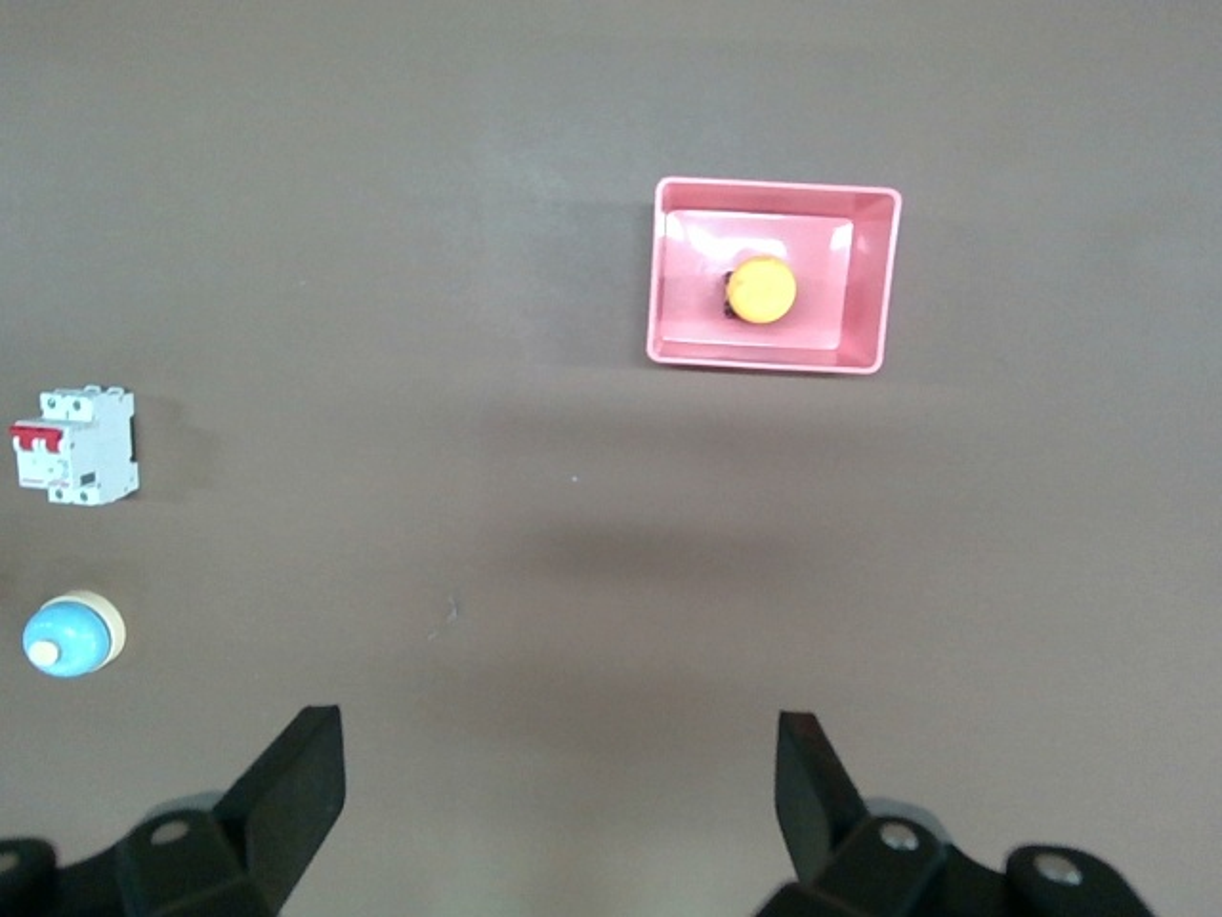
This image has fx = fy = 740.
distance from camera to the button (m)? A rough figure will do. Answer in a sentence. It's 0.43 m away.
I need the width of the button. Answer in m. A rough figure will do. Tell me briefly. Roughly 0.04 m.
How far away does the box sit from the point where this was shot (m)? A rough figure will do. Tell me briefly. Roughly 0.47 m from the viewpoint.
